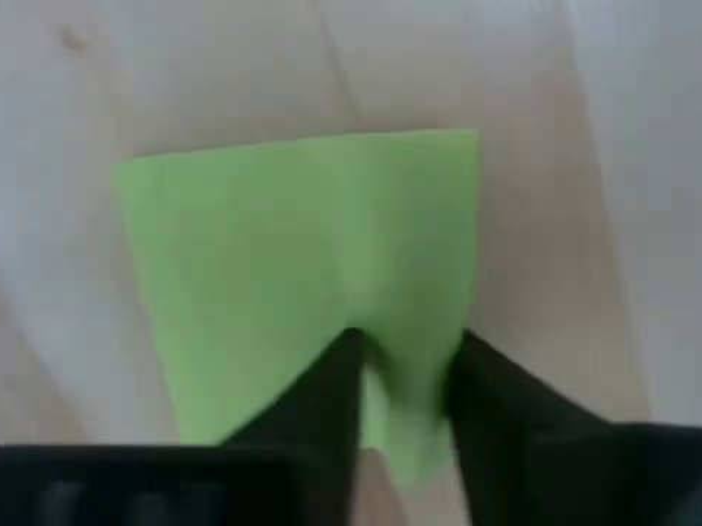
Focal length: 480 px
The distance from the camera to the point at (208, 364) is 0.11 meters.
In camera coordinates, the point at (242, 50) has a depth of 0.09 meters.
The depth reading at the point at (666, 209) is 0.10 meters.
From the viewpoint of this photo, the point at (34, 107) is 0.10 meters away.
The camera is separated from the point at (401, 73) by 0.09 meters.
